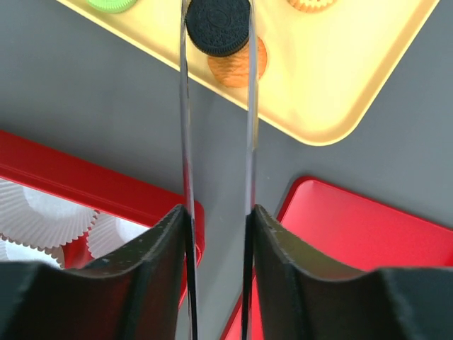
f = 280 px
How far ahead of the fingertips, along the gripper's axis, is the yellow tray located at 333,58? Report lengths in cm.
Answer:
12 cm
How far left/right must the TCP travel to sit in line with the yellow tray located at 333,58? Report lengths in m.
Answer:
right by 0.09 m
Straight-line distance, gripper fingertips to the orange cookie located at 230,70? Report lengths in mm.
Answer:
107 mm
